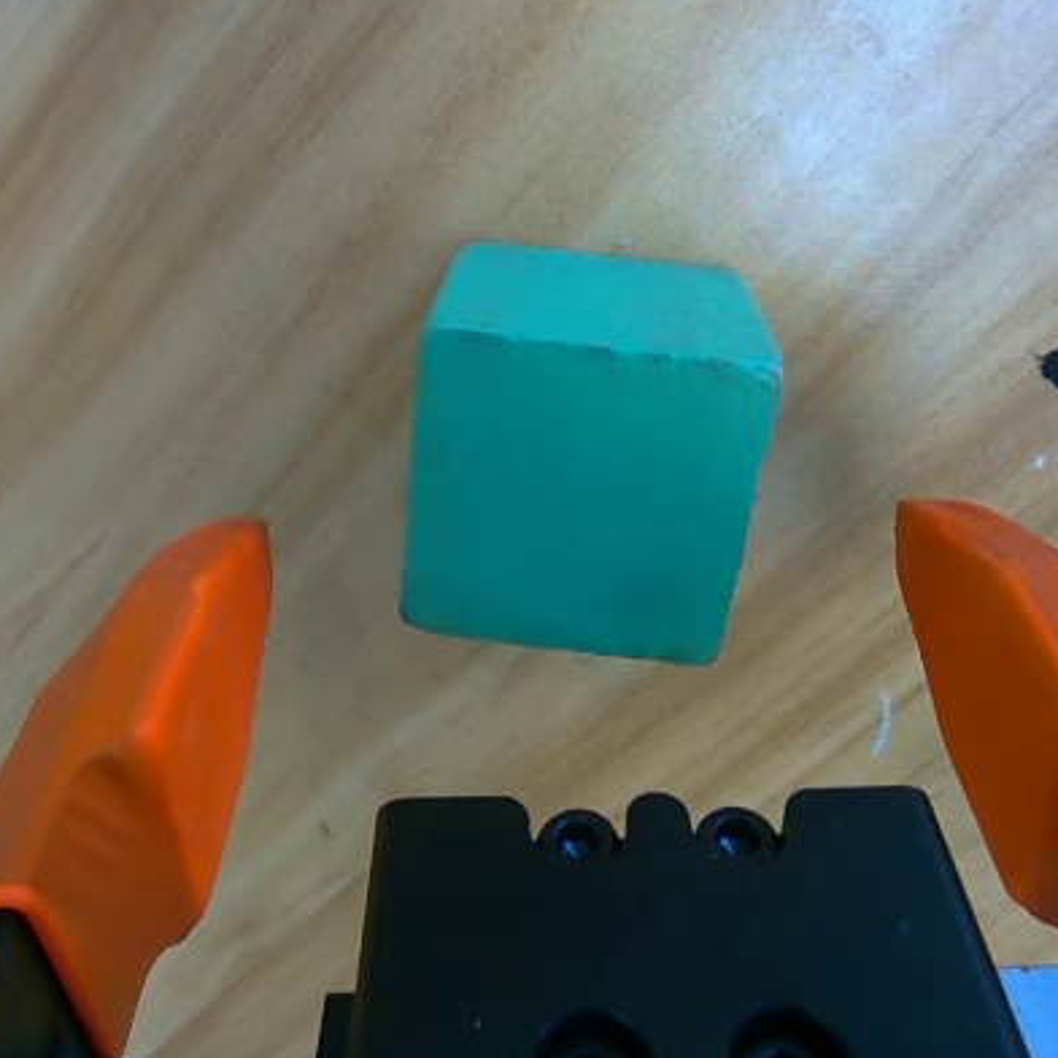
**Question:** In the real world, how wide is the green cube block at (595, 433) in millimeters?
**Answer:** About 39 millimeters

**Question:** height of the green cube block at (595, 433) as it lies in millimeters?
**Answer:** About 41 millimeters

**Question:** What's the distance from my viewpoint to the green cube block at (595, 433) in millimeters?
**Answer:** About 120 millimeters

